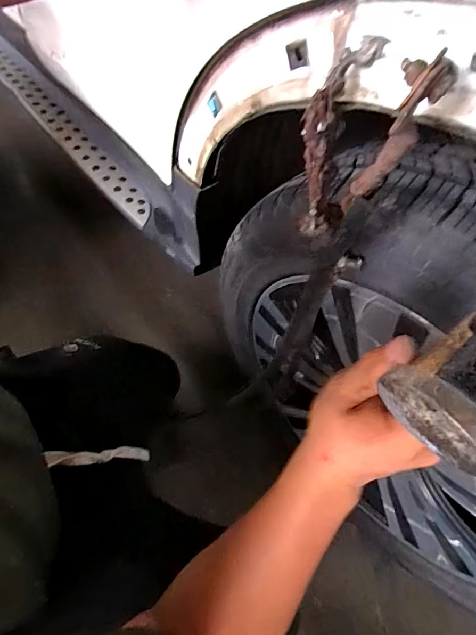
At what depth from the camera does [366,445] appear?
0.834 ft

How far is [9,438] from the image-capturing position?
379 mm

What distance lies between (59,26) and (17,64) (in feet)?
2.49

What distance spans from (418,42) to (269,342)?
47.0 centimetres

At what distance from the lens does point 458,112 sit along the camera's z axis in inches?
9.08

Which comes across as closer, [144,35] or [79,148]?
[144,35]

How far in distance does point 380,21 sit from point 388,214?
141 mm

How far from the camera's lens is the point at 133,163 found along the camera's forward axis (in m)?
0.94

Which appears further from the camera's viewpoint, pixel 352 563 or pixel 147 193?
pixel 147 193

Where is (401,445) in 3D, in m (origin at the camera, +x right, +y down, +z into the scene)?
(0.102, 0.080, 0.239)

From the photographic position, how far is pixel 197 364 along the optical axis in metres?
1.07

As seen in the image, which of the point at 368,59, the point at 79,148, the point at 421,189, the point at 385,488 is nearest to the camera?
the point at 368,59

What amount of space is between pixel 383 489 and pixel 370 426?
472mm

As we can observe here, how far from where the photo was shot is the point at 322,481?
29.0 centimetres

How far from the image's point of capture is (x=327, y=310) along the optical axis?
18.91 inches

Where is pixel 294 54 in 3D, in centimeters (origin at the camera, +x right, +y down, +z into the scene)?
(4.5, -21.0, 30.7)

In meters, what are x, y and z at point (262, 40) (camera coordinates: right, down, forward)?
(0.021, -0.238, 0.330)

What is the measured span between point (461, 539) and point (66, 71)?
1.13 meters

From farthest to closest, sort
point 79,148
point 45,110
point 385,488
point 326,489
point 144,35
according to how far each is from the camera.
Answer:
point 45,110 → point 79,148 → point 144,35 → point 385,488 → point 326,489

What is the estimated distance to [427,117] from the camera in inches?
9.76

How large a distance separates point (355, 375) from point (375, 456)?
0.177 feet

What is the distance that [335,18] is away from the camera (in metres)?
0.27
